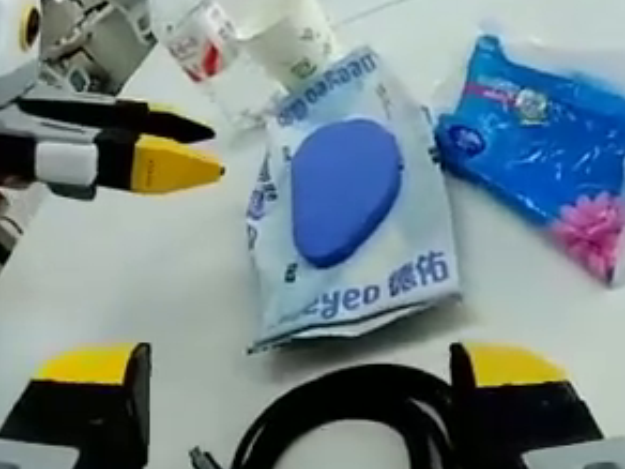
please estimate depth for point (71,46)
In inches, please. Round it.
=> 139 inches
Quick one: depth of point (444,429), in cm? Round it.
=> 17 centimetres
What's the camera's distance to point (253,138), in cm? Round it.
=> 39 centimetres
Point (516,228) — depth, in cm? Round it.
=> 21 centimetres
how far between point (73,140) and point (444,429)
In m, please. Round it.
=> 0.22 metres
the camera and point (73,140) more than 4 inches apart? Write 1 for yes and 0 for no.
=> 1
